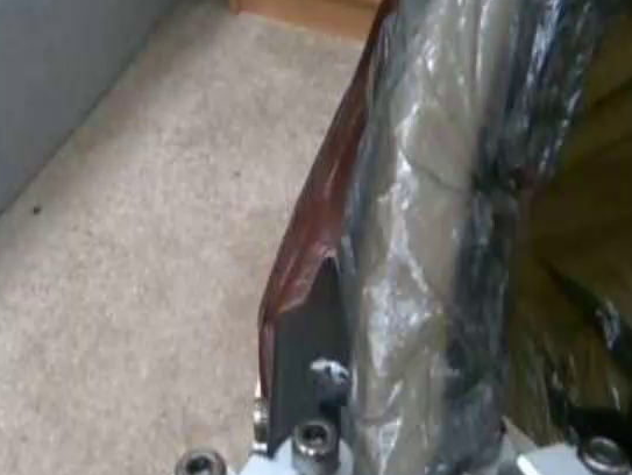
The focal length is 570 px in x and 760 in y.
> I'd like to know which is nearer the camera: the point at column 184, row 140 or the point at column 142, row 48.
The point at column 184, row 140, I think.
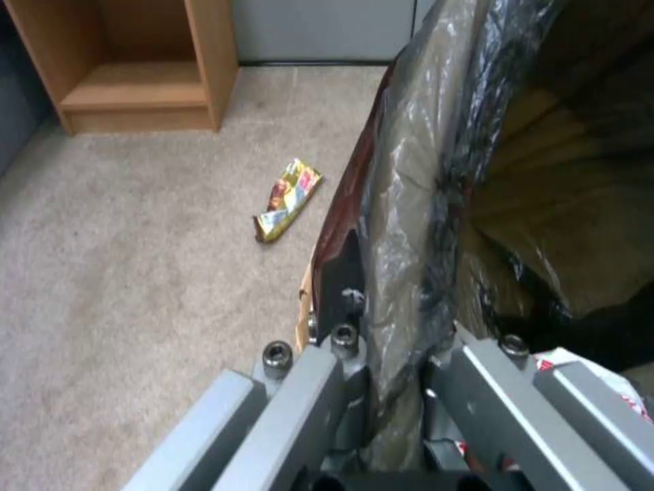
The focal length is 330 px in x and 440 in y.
> I'd like to know which is nearer the camera: the point at column 238, row 325 or the point at column 272, row 250.
The point at column 238, row 325, I think.
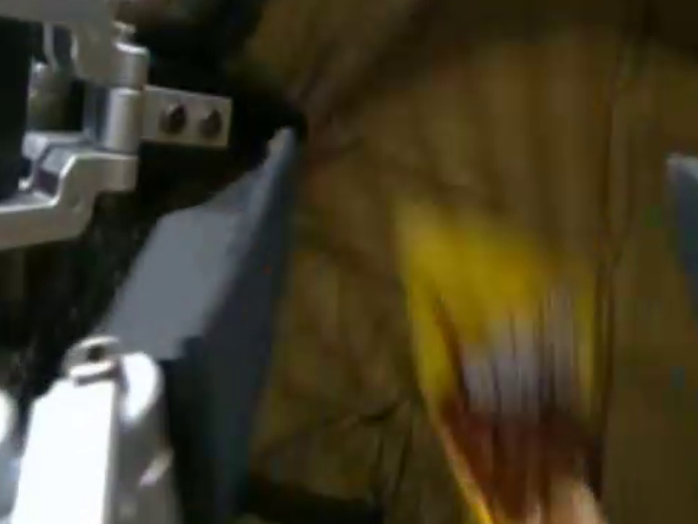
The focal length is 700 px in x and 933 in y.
> I'd like to know which is nearer the camera: the point at column 137, row 35 or the point at column 12, row 89.
The point at column 12, row 89, I think.
